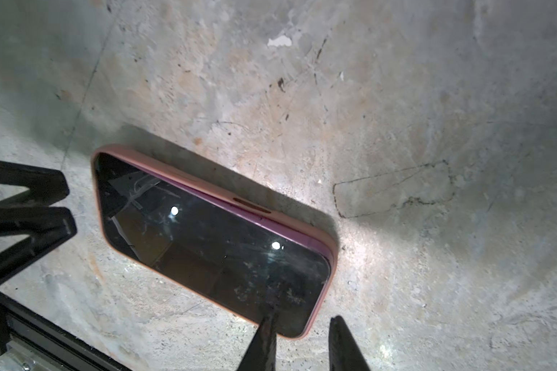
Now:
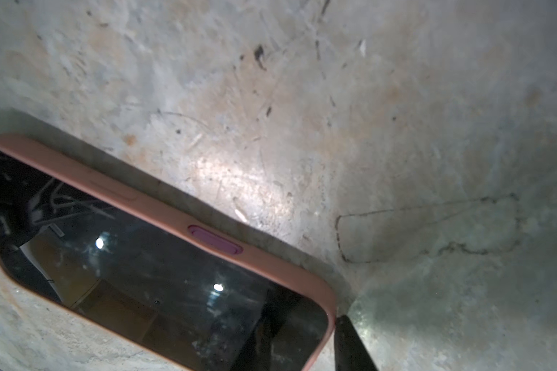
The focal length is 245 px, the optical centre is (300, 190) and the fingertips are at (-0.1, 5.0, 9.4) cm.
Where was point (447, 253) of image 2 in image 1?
[408, 205]
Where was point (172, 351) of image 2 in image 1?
[220, 297]
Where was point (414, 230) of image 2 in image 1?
[385, 190]
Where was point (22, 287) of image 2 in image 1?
[118, 252]
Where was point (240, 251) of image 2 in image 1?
[265, 216]
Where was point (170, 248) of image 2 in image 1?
[216, 217]
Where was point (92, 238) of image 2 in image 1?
[166, 212]
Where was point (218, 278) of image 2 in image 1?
[249, 238]
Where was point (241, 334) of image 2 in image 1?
[268, 281]
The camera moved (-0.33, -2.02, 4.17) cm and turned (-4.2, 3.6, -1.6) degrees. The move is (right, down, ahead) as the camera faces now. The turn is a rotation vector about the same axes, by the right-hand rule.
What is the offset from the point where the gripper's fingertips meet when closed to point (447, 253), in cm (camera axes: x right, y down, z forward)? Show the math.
Same point in image 1: (408, 205)
Lens distortion: small
Without the rotation = (408, 205) rotated by (4.2, -3.6, 1.6) degrees = (390, 190)
Disparity in y = 190 - 253 = -63 px
Pixels from centre = 190 - 190 = 0 px
Depth = (focal length * move down - pixels from centre * move ahead) / disparity = (245 * (-2.02) - 0 * 4.17) / (-63) = (-494.9 - 0) / (-63) = -494.9 / (-63) = 7.9 cm
Right of the camera = (x - centre x) * depth / focal length = (447 - 300) * 7.9 / 245 = 4.7 cm
Down from the camera = (y - centre y) * depth / focal length = (253 - 190) * 7.9 / 245 = 2.0 cm
From the fingertips = (right, down, depth) - fingertips = (4.7, 2.0, 7.9) - (-0.1, 5.0, 9.4) = (4.8, -3.0, -1.5) cm
Is that point where the fingertips would close? no
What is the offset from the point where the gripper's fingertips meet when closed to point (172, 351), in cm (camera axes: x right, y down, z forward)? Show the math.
Same point in image 1: (220, 297)
Lens distortion: small
Without the rotation = (220, 297) rotated by (4.2, -3.6, 1.6) degrees = (202, 276)
Disparity in y = 276 - 351 = -75 px
Pixels from centre = 276 - 190 = 86 px
Depth = (focal length * move down - pixels from centre * move ahead) / disparity = (245 * (-2.02) - 86 * 4.17) / (-75) = (-494.9 - 358.62) / (-75) = -853.52 / (-75) = 11.4 cm
Right of the camera: about -6.0 cm
Down from the camera: about 7.1 cm
From the fingertips = (right, down, depth) - fingertips = (-6.0, 7.1, 11.4) - (-0.1, 5.0, 9.4) = (-5.9, 2.1, 2.0) cm
Is that point where the fingertips would close? no
